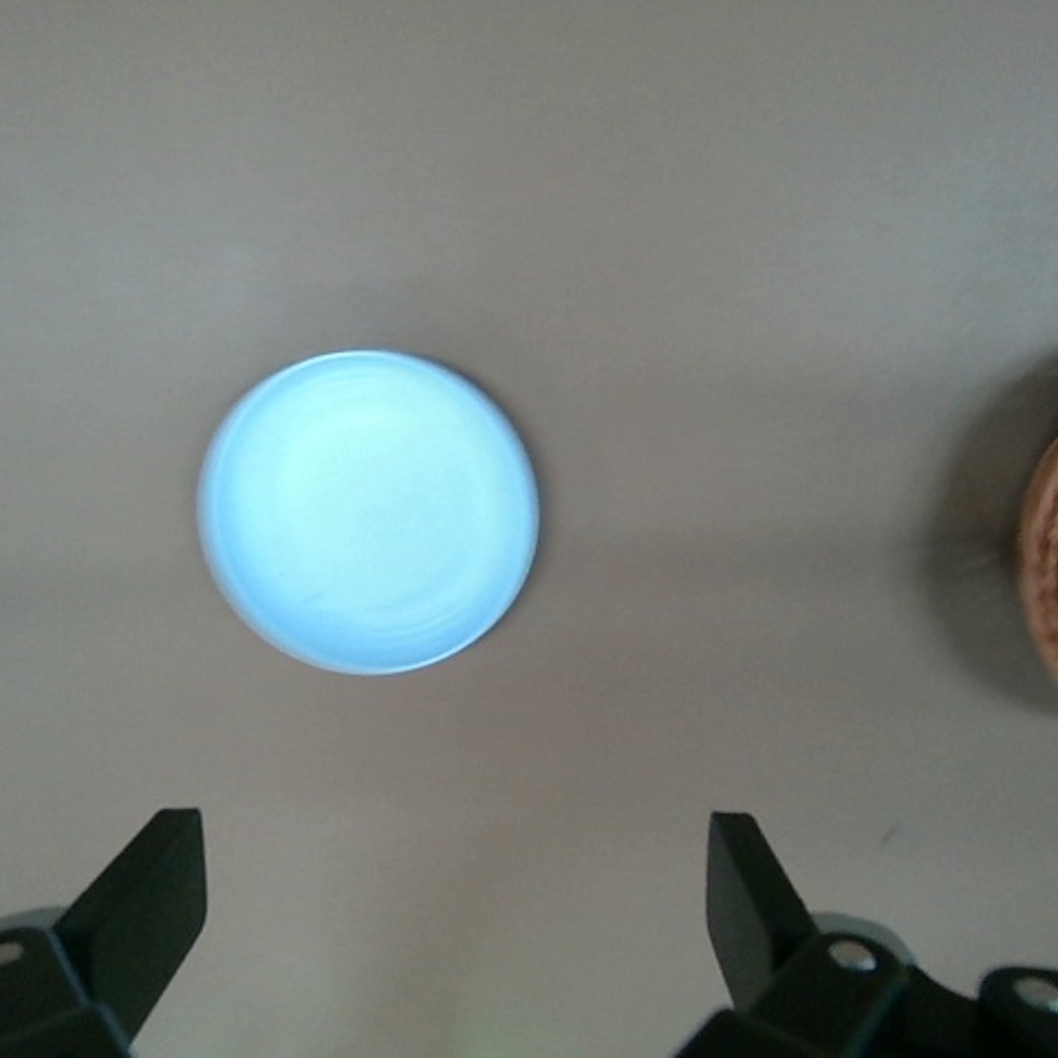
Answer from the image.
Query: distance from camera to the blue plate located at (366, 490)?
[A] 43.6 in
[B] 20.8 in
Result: [B] 20.8 in
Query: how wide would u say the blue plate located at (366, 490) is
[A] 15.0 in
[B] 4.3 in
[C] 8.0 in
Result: [C] 8.0 in
